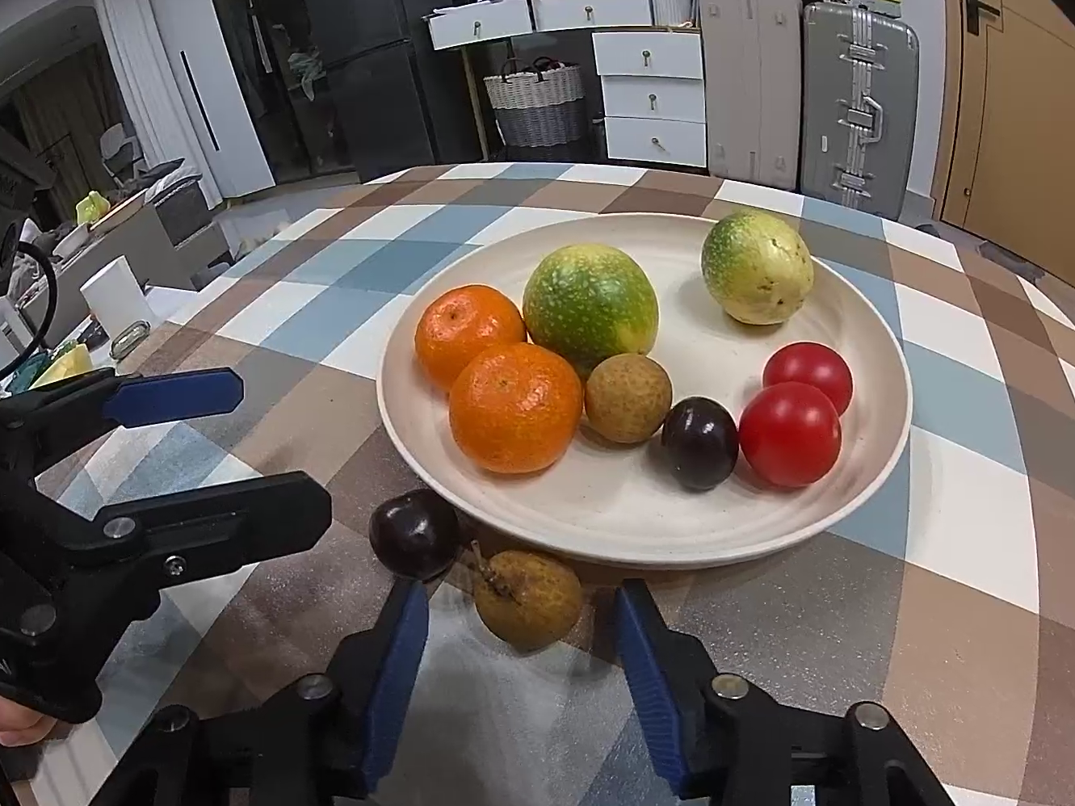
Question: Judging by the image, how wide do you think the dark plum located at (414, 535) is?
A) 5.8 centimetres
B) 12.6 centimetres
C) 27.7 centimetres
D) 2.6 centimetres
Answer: D

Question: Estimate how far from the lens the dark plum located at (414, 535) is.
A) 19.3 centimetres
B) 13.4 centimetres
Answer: B

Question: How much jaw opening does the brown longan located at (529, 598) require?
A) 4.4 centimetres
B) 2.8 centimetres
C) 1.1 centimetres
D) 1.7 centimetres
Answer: B

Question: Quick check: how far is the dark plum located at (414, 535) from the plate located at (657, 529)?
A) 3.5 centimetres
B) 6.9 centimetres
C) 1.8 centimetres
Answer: B

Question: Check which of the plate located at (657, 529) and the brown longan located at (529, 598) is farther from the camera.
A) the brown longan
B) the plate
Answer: B

